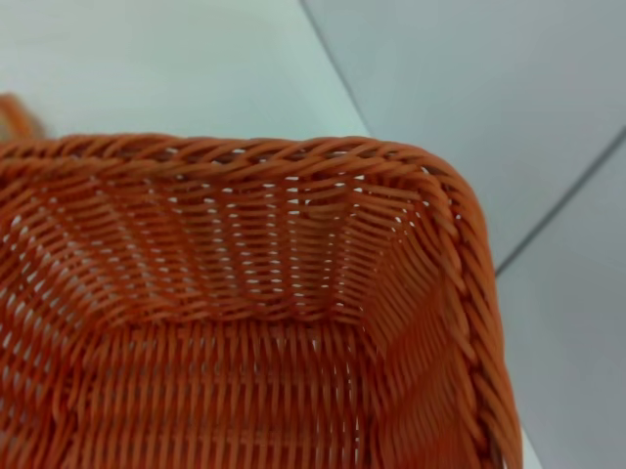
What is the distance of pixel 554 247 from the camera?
10.75 inches

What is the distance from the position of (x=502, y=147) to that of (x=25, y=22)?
0.335 m

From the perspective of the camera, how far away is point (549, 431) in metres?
0.294

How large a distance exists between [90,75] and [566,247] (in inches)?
12.51

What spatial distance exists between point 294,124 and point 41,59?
0.174 m

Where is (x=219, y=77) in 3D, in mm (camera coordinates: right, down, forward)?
(-72, -115, 431)

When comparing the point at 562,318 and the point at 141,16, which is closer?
the point at 562,318

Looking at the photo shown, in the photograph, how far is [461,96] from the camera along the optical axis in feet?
1.082

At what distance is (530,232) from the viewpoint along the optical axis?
0.286m

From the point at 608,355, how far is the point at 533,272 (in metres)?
0.050

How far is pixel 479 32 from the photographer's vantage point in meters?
0.313

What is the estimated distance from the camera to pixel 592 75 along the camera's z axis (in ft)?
0.825

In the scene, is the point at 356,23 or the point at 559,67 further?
the point at 356,23

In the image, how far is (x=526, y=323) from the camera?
295 mm

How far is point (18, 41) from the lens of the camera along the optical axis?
1.326 feet

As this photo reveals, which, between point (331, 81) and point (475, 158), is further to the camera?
point (331, 81)

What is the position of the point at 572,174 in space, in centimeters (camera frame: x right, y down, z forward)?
(11.2, -2.7, 26.5)

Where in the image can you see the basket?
(244,254)
